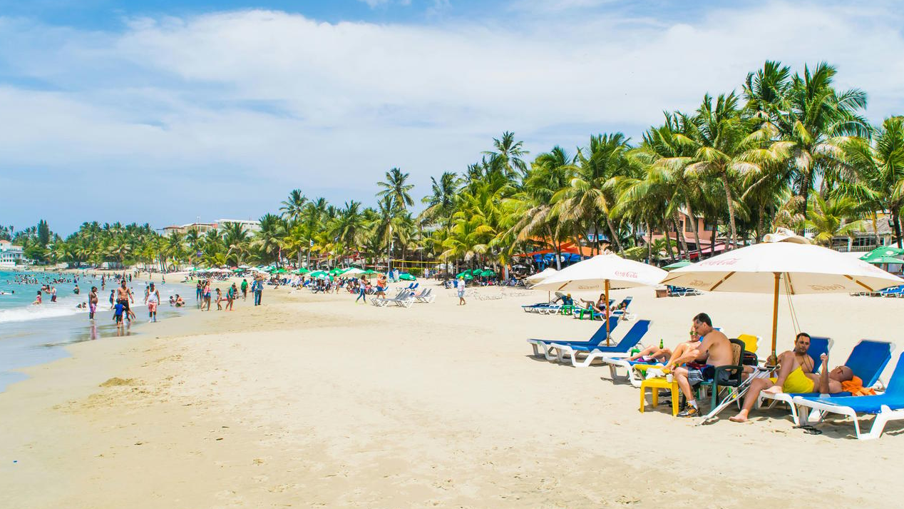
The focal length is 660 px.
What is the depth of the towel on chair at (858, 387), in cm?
695.3
